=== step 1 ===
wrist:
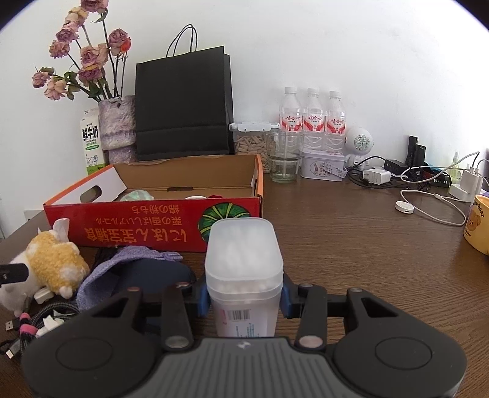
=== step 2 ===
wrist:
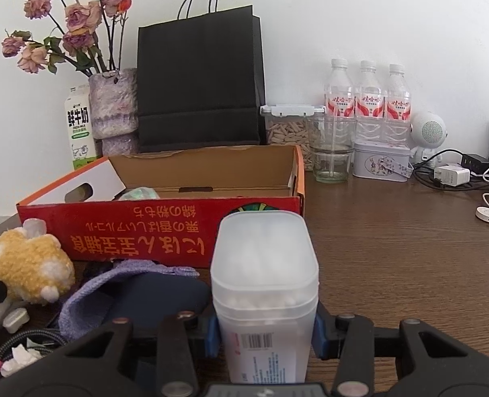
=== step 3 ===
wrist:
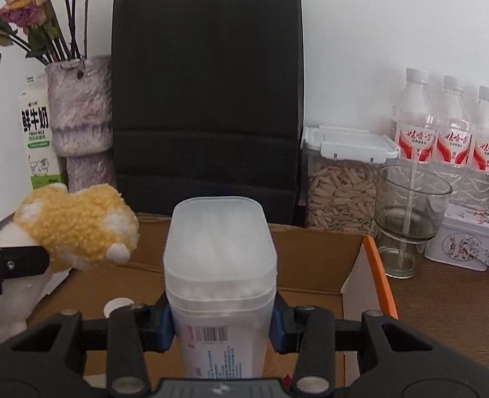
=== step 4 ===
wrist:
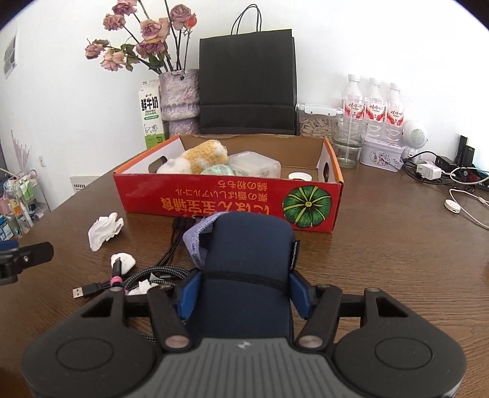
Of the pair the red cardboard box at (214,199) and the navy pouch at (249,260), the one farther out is the red cardboard box.
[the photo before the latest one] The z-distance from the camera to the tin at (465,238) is 12.4 inches.
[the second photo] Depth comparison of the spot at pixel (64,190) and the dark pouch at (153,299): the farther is the spot at pixel (64,190).
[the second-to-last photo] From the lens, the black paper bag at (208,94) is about 14.0 inches away.
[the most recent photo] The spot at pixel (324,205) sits 10.1 inches from the camera.
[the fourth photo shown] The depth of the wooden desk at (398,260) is 9.0 inches.
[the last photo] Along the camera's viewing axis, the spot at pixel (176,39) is 16.6 inches out.
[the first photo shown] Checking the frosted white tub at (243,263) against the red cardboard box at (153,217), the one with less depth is the frosted white tub.
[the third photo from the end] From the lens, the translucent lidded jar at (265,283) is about 3.7 inches away.
